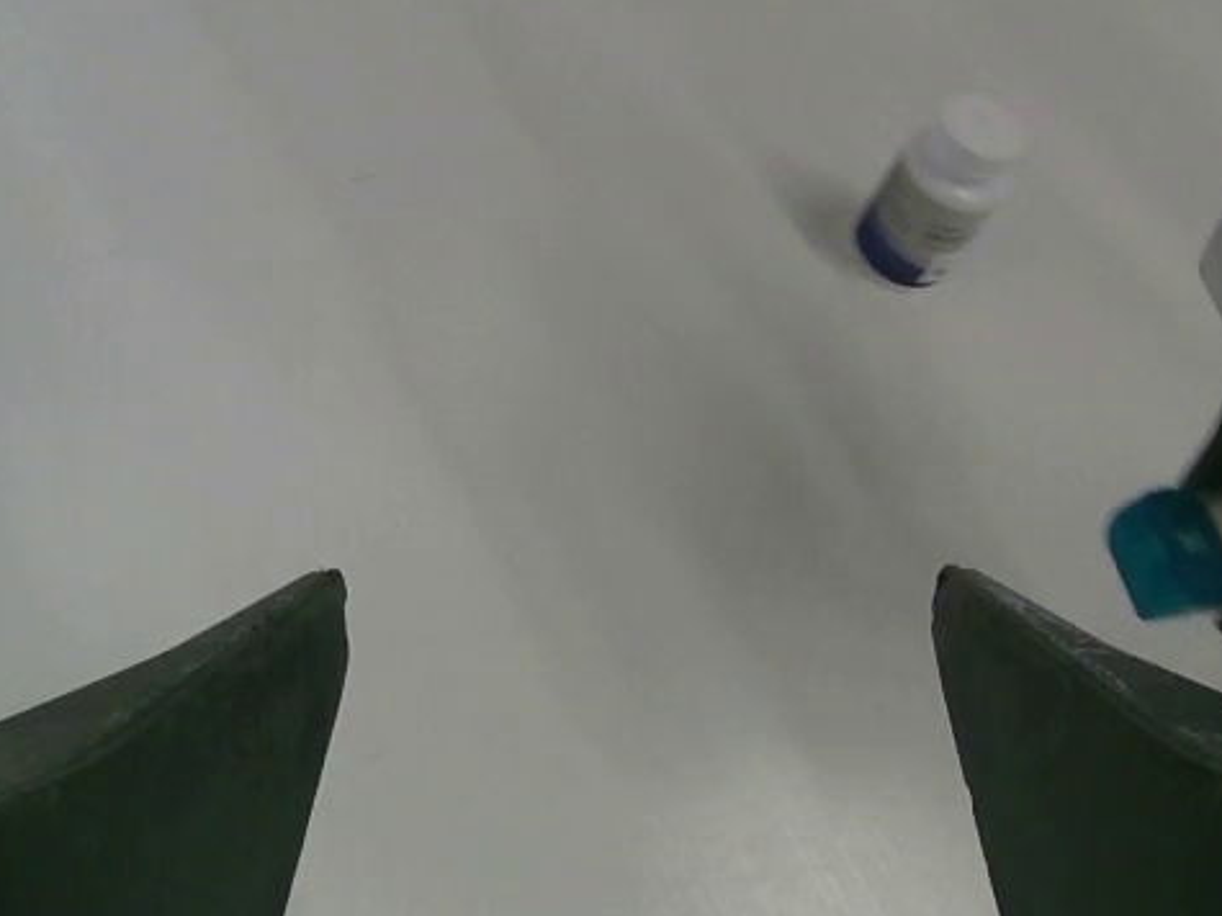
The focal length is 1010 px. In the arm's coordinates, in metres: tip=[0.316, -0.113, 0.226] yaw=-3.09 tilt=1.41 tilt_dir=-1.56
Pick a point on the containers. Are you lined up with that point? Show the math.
Containers: at (1171, 549)
Where the gripper would land if it went straight down: (499, 843)
Offset right in the image ≈ 0.195 m
Offset up in the image ≈ 0.076 m
Image right, in the arm's axes = (cos(yaw), sin(yaw)) = (cos(-3.09), sin(-3.09)) = (-0.999, -0.052)
Image up, in the arm's axes = (-sin(yaw), cos(yaw)) = (0.052, -0.999)
Move = offset right * image right + offset up * image up = 0.195 * (-0.999, -0.052) + 0.076 * (0.052, -0.999) = (-0.191, -0.086) m
Target = tip + move = (0.316, -0.113) + (-0.191, -0.086) = (0.125, -0.199) m
Distance to move = sqrt((-0.191)^2 + (-0.086)^2) = 0.209 m
Lined up (within 0.02 m)? 0.209 >= 0.02, so no
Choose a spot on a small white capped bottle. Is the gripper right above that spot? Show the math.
Small white capped bottle: at (930, 191)
Where the gripper would land if it went straight down: (499, 843)
Offset right in the image ≈ 0.163 m
Offset up in the image ≈ 0.266 m
Image right, in the arm's axes = (cos(yaw), sin(yaw)) = (cos(-3.09), sin(-3.09)) = (-0.999, -0.052)
Image up, in the arm's axes = (-sin(yaw), cos(yaw)) = (0.052, -0.999)
Move = offset right * image right + offset up * image up = 0.163 * (-0.999, -0.052) + 0.266 * (0.052, -0.999) = (-0.149, -0.274) m
Target = tip + move = (0.316, -0.113) + (-0.149, -0.274) = (0.167, -0.387) m
Distance to move = sqrt((-0.149)^2 + (-0.274)^2) = 0.312 m
Lined up (within 0.02 m)? 0.312 >= 0.02, so no
